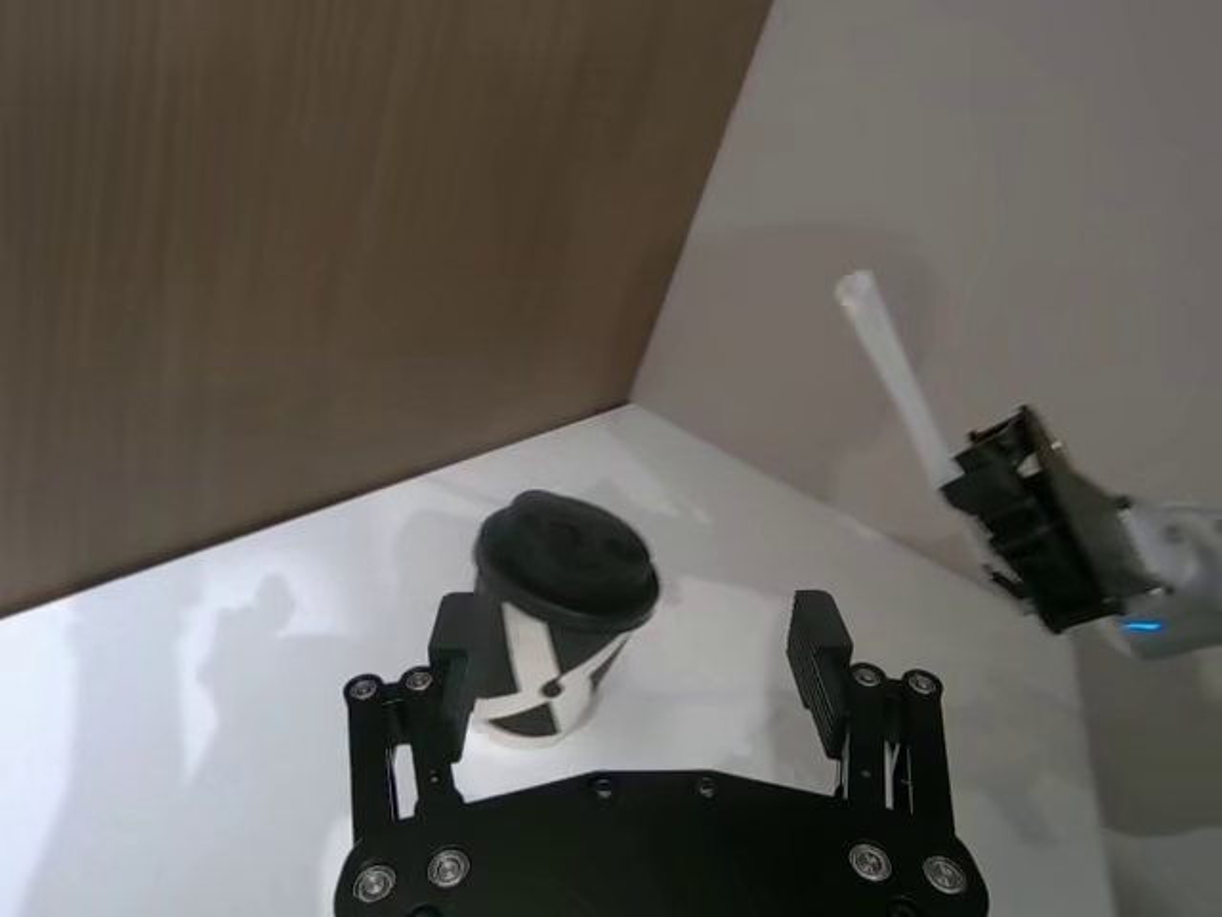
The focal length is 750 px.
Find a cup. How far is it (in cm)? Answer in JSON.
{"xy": [566, 572], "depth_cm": 32.3}
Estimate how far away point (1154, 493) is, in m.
0.661
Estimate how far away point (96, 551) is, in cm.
36.3
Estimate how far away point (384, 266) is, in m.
0.434
